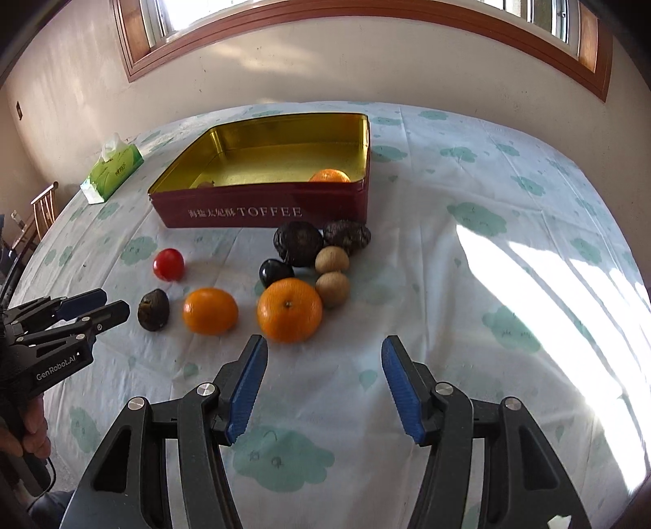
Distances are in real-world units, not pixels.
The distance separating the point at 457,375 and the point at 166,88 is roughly 103.2 cm.
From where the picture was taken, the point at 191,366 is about 15.9 cm away.
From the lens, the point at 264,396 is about 14.6 cm away.
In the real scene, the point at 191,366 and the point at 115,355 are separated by 9.4 cm, point to point.
